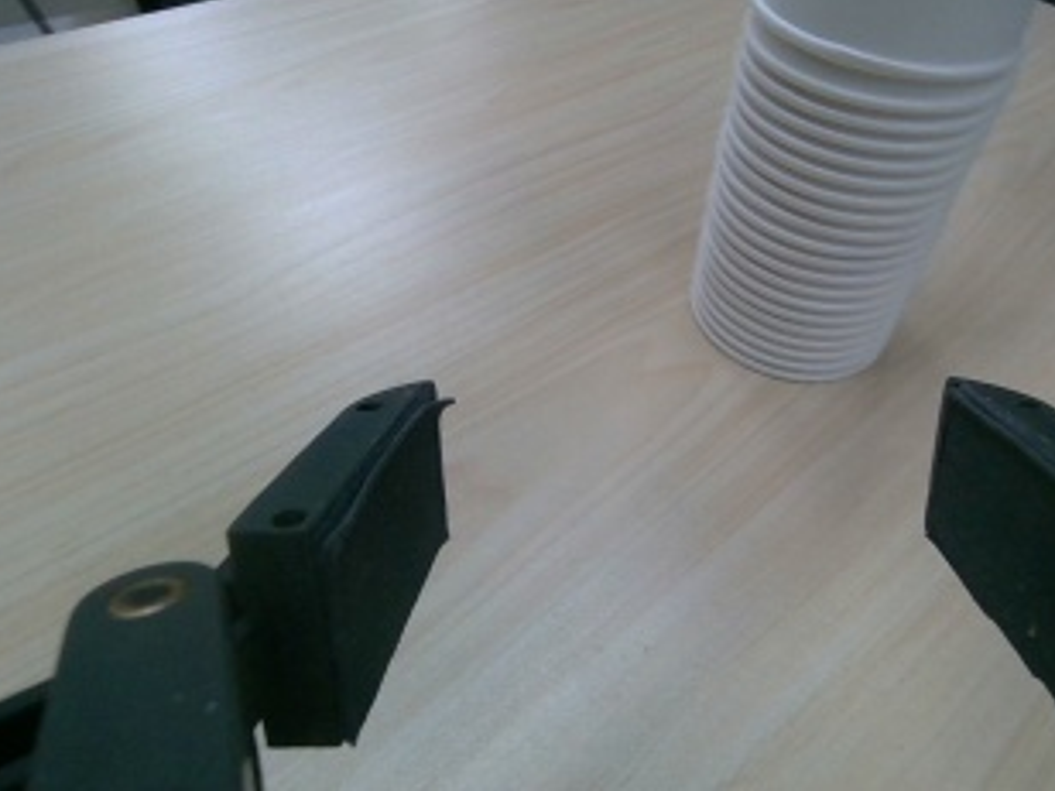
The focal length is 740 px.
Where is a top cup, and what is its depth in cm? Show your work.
Position in the image: (933, 25)
Opposite edges: (779, 23), (1025, 23)
Apparent size = 1025 − 779 = 246 px
Actual size ≈ 5.6 cm
Depth = focal length × actual size ÷ apparent size = 740 × 5.6 ÷ 246 = 16.8 cm
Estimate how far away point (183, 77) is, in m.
0.348
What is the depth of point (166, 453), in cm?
20.9
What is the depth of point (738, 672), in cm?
18.2
